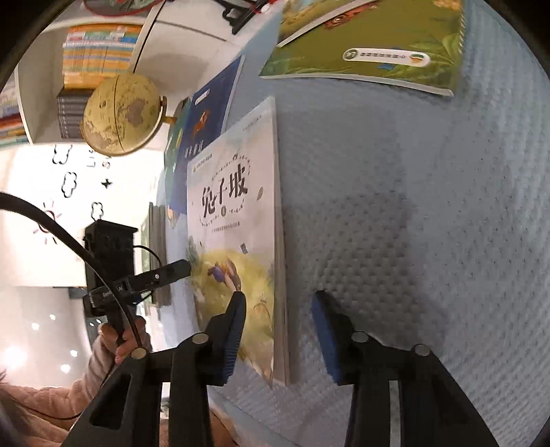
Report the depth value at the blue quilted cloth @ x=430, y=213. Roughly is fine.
7 centimetres
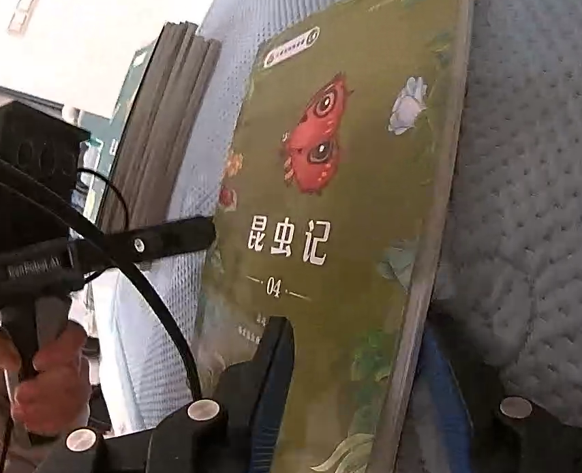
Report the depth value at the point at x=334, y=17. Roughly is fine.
20 centimetres
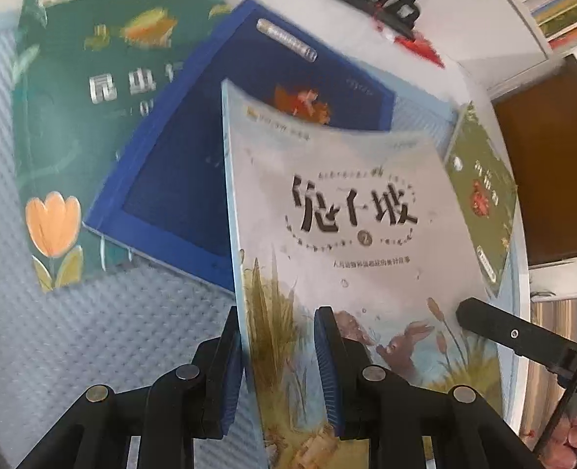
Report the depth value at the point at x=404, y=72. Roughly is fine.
32 centimetres
